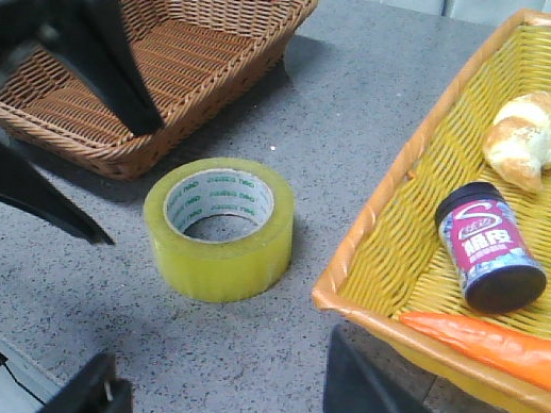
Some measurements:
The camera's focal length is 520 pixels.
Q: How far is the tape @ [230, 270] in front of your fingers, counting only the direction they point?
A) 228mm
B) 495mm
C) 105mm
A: A
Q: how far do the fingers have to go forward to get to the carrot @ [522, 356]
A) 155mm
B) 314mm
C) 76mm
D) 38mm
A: A
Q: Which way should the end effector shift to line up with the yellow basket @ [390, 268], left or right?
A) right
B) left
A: A
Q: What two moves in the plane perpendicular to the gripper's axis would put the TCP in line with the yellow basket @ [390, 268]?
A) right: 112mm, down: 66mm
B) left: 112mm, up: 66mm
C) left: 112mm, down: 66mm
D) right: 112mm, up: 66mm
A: A
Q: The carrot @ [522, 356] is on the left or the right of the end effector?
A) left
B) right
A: B
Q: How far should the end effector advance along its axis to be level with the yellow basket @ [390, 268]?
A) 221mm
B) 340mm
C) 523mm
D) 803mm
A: A
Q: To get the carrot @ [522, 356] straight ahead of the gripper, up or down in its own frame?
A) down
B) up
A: A
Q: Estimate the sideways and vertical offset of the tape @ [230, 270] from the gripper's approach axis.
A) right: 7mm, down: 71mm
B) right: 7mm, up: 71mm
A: A
